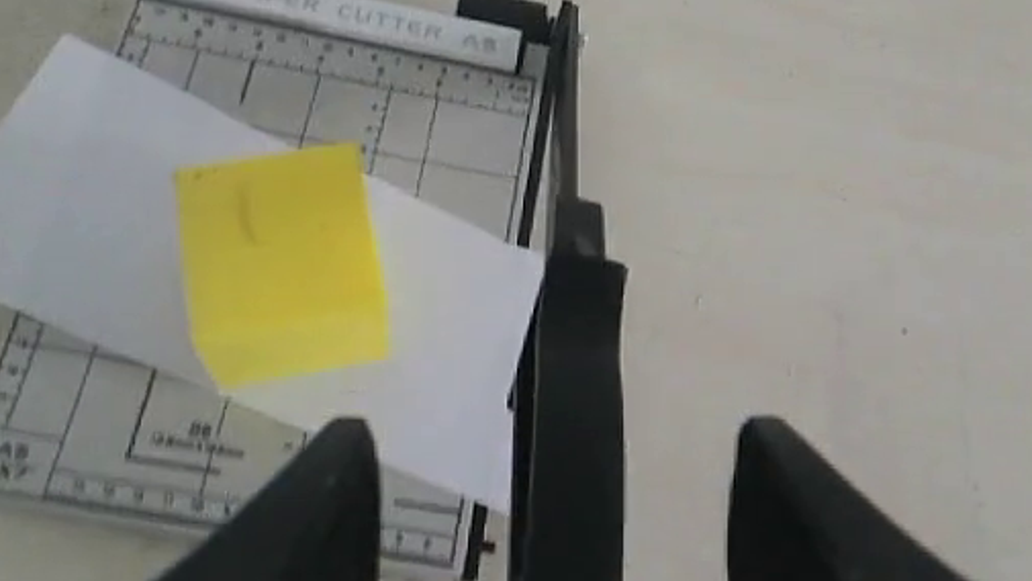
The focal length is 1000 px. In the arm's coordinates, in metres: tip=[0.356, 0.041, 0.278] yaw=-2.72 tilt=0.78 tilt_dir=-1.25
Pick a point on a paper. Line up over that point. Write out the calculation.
Paper: at (58, 226)
Where the gripper would land: (520, 540)
Error right in the image ≈ -0.161 m
Error up in the image ≈ 0.132 m
Image right, in the arm's axes = (cos(yaw), sin(yaw)) = (cos(-2.72), sin(-2.72)) = (-0.912, -0.409)
Image up, in the arm's axes = (-sin(yaw), cos(yaw)) = (0.409, -0.912)
Move = error right * image right + error up * image up = -0.161 * (-0.912, -0.409) + 0.132 * (0.409, -0.912) = (0.201, -0.055) m
Target = tip + move = (0.356, 0.041) + (0.201, -0.055) = (0.557, -0.014) m
Distance to move = sqrt(0.201^2 + (-0.055)^2) = 0.208 m
Lined up to begin with (within 0.02 m)? 0.208 >= 0.02, so no
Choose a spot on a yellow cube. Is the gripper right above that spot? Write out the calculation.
Yellow cube: at (285, 287)
Where the gripper would land: (520, 540)
Error right in the image ≈ -0.067 m
Error up in the image ≈ 0.091 m
Image right, in the arm's axes = (cos(yaw), sin(yaw)) = (cos(-2.72), sin(-2.72)) = (-0.912, -0.409)
Image up, in the arm's axes = (-sin(yaw), cos(yaw)) = (0.409, -0.912)
Move = error right * image right + error up * image up = -0.067 * (-0.912, -0.409) + 0.091 * (0.409, -0.912) = (0.098, -0.056) m
Target = tip + move = (0.356, 0.041) + (0.098, -0.056) = (0.454, -0.015) m
Distance to move = sqrt(0.098^2 + (-0.056)^2) = 0.113 m
Lined up (within 0.02 m)? 0.113 >= 0.02, so no
